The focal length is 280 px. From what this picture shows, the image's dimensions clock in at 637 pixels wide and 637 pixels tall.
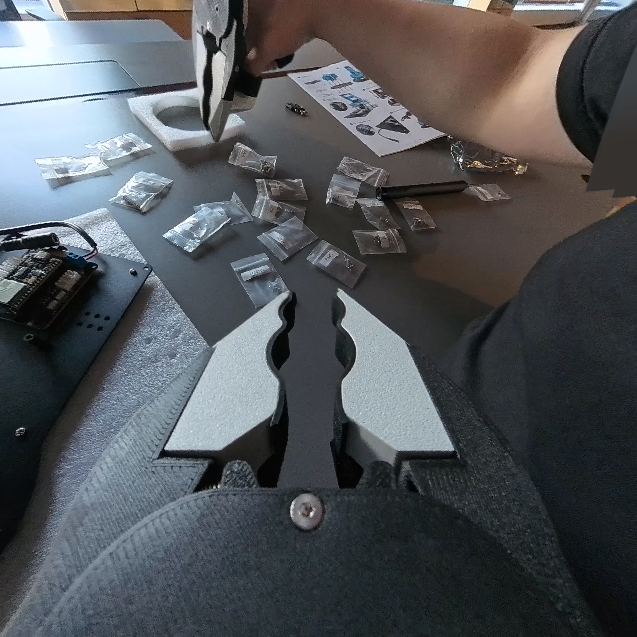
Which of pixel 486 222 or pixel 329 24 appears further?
pixel 486 222

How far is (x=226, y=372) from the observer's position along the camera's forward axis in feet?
0.278

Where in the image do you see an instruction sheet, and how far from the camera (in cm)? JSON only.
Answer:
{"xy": [364, 105], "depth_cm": 52.5}

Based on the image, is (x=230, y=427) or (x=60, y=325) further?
(x=60, y=325)

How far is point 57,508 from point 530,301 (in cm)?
33.6

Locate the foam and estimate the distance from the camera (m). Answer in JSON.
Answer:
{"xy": [185, 134], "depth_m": 0.364}

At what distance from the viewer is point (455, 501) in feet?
0.181

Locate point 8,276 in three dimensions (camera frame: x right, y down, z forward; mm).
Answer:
(-242, -32, 213)

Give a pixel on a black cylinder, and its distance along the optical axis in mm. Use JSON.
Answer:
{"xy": [421, 189], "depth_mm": 404}

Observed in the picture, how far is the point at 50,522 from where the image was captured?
0.541ft

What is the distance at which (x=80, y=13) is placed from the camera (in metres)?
1.843

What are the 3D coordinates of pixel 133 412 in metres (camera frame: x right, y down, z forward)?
(-0.137, 0.069, 0.202)

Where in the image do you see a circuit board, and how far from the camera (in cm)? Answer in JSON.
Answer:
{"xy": [24, 284], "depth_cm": 20.9}

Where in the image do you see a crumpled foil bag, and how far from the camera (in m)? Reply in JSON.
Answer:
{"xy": [485, 159], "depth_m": 0.479}

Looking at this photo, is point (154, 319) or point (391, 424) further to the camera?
point (154, 319)

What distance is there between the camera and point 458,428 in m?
0.069

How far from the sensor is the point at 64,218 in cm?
27.9

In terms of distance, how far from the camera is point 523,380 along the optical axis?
0.607ft

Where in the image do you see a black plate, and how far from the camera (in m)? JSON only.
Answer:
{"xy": [110, 302], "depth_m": 0.235}

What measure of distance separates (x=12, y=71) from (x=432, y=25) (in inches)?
21.96

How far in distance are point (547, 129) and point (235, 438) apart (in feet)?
1.091

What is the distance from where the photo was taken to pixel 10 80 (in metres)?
0.375

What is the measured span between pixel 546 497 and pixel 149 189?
0.440 metres
